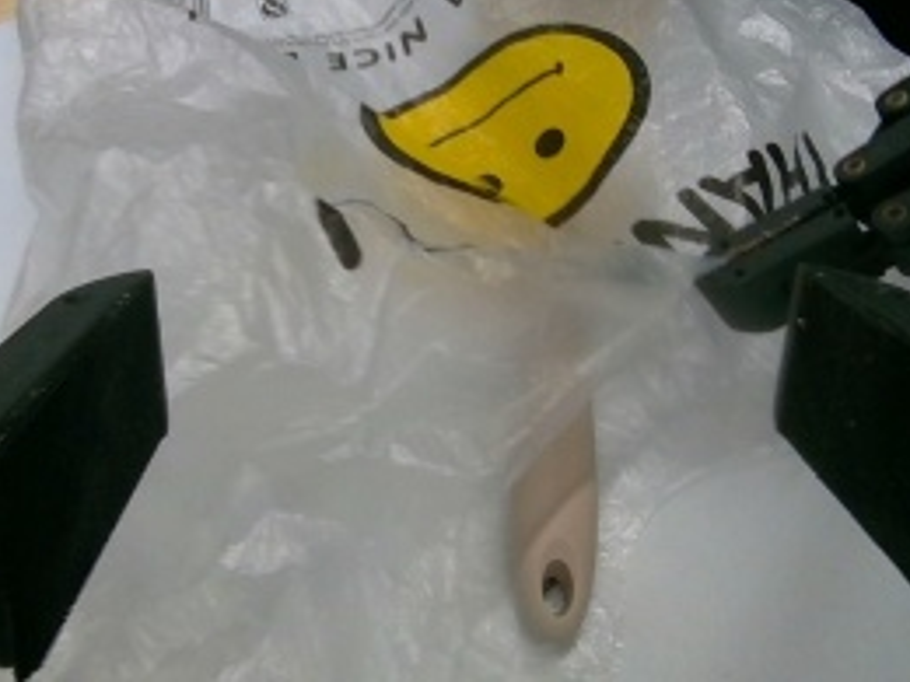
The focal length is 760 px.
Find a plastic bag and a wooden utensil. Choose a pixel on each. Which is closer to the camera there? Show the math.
Plastic bag: pixel (348, 278), depth ≈ 26.4 cm
Wooden utensil: pixel (558, 533), depth ≈ 20.2 cm
Depths: 20.2 < 26.4
Closer to the camera: wooden utensil
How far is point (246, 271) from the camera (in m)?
0.264
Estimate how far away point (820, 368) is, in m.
0.090
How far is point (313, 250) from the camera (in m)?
0.271
